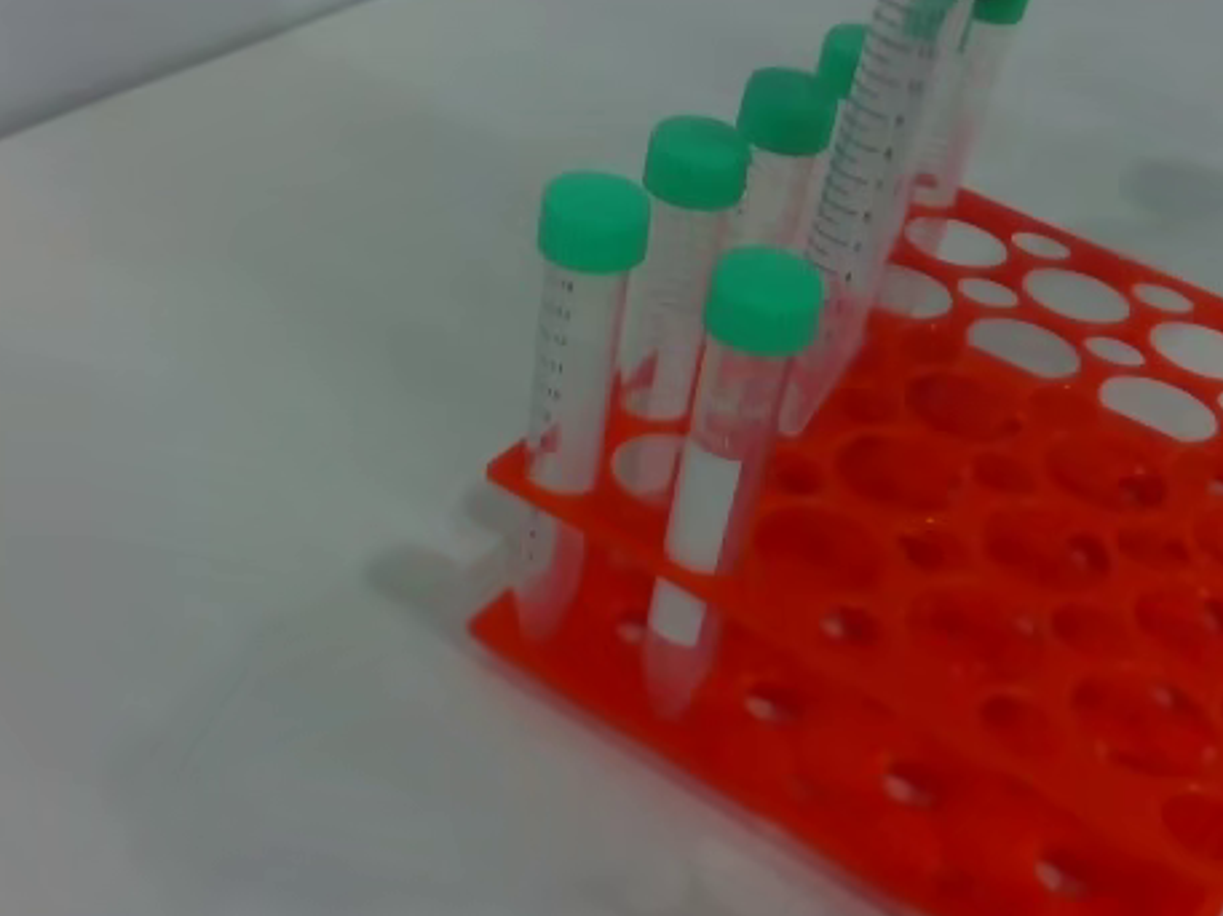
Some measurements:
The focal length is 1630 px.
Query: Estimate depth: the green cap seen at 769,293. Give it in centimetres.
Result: 28.6 cm from the camera.
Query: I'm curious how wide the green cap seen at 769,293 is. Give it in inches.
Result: Something like 0.8 in.
